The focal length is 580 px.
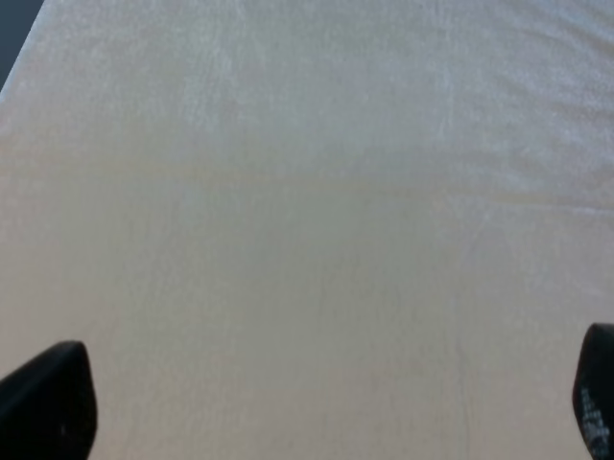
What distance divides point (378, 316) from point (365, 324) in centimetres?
1.1

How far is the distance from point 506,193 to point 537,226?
3.6 centimetres

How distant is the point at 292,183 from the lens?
445 mm

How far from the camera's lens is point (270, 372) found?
0.35 meters

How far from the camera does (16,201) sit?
0.42 meters

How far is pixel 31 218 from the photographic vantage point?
418 mm

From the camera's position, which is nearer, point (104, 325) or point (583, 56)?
point (104, 325)

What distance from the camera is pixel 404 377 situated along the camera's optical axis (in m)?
0.35

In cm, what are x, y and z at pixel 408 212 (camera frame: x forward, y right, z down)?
(43.3, 7.6, -1.0)

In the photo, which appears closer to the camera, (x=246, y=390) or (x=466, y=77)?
(x=246, y=390)

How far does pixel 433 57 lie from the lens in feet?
1.72

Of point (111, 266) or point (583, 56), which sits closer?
point (111, 266)

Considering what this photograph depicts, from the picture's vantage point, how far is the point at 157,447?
0.33 m

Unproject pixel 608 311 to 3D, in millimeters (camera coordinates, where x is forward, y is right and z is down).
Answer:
(383, 197, 56)

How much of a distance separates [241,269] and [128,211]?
9.7cm

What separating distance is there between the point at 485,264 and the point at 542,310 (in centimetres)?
4.7

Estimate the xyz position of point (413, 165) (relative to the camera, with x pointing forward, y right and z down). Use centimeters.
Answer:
(45.8, 8.5, -4.7)

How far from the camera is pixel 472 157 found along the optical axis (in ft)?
1.52

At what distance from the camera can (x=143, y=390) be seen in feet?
1.14

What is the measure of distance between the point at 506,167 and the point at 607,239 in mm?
90

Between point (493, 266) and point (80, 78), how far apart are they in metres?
0.37
